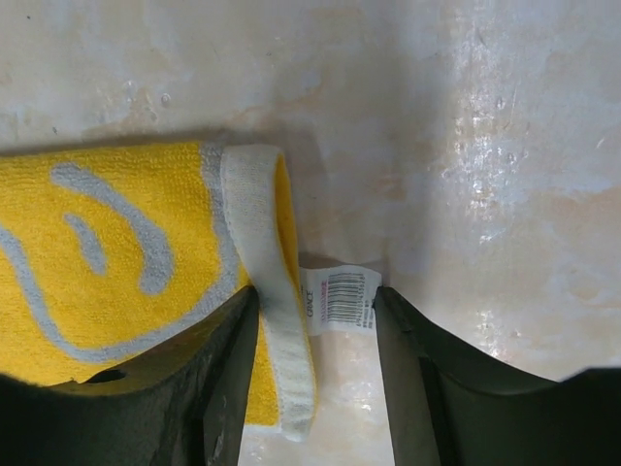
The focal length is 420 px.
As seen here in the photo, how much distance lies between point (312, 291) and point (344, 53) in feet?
0.263

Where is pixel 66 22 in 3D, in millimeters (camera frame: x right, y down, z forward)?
(-69, -60, 121)

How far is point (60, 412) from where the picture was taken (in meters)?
0.042

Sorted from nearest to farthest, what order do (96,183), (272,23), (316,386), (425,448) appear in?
1. (425,448)
2. (272,23)
3. (96,183)
4. (316,386)

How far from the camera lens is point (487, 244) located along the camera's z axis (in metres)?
0.135

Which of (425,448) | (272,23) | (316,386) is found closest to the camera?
(425,448)

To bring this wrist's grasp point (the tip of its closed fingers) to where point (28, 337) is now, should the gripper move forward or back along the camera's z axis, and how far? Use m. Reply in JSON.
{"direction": "forward", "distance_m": 0.029}

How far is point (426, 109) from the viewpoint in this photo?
0.118 metres

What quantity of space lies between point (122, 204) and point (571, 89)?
0.456ft

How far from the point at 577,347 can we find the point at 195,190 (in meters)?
0.147

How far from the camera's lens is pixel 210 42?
4.65 inches

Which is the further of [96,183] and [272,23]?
[96,183]

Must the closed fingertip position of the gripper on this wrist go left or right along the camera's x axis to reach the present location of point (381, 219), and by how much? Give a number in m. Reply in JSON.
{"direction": "right", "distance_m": 0.020}

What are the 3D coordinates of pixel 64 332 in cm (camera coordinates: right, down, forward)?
(-10.0, 4.0, 17.3)

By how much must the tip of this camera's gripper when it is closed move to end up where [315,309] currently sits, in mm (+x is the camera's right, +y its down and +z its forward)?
(-1, 7, 7)

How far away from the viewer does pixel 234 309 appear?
0.116 metres

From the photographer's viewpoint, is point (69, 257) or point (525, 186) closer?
point (525, 186)

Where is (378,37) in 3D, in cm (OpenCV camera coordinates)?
(1.8, -5.2, 11.1)

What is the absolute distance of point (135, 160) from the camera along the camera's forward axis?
0.134 m

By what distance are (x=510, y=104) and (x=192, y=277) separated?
116mm

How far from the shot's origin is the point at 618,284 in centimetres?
13.5

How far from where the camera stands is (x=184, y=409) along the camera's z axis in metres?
0.069

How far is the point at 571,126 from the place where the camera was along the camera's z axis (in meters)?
0.114

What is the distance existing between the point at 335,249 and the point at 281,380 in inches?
2.32

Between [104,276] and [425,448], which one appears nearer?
[425,448]

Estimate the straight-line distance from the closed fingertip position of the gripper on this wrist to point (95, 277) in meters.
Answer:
0.083

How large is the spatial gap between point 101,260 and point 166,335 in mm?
38
